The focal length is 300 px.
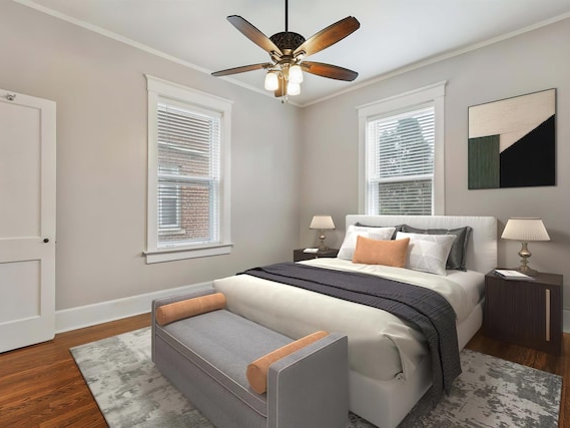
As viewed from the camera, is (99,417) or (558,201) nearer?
(99,417)

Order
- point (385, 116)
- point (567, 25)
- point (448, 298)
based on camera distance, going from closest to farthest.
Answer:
1. point (448, 298)
2. point (567, 25)
3. point (385, 116)

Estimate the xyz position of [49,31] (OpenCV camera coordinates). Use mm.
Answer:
(-2166, -1676, 2698)

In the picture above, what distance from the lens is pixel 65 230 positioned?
110 inches

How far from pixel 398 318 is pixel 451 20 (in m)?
2.87

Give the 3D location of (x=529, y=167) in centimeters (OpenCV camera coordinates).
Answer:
(240, -45, 304)

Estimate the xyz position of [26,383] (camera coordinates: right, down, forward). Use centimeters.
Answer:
(-175, 115, 198)

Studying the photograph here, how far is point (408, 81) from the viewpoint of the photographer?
3870mm

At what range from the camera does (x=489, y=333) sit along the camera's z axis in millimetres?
2733

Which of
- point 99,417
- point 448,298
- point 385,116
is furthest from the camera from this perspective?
point 385,116

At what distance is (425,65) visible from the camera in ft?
12.2

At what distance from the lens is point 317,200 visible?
4.91 metres

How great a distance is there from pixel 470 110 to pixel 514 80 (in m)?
0.44

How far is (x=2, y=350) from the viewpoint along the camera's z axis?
7.79ft

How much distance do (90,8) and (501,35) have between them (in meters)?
4.01

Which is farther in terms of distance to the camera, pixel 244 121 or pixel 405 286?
pixel 244 121

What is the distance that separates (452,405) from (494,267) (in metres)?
1.85

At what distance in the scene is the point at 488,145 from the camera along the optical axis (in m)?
3.27

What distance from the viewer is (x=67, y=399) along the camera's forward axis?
1823 millimetres

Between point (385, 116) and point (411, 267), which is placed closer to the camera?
point (411, 267)

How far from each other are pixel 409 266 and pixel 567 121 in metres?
1.94

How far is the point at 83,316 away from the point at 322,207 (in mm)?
3404

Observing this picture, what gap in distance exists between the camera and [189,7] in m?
2.66
